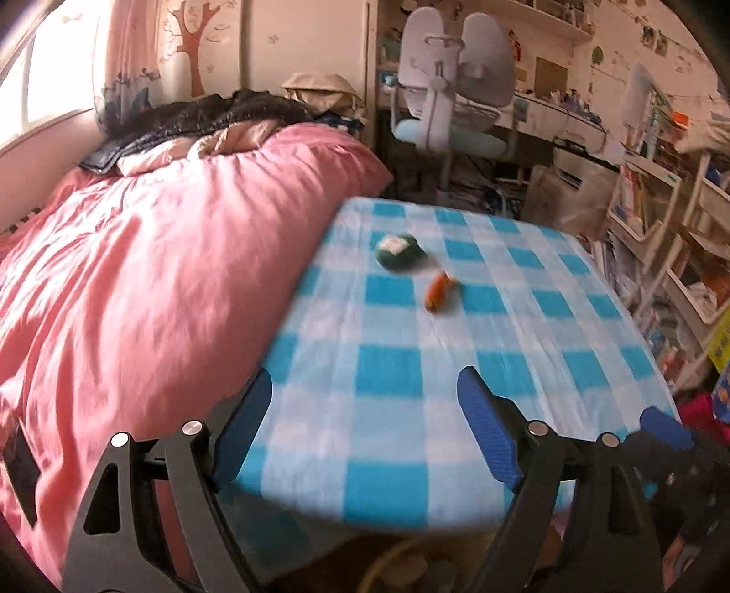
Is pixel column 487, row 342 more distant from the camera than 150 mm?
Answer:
Yes
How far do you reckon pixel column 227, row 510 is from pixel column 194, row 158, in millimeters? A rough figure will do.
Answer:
Approx. 816 mm
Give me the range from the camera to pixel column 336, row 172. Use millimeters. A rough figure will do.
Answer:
Approx. 560 mm
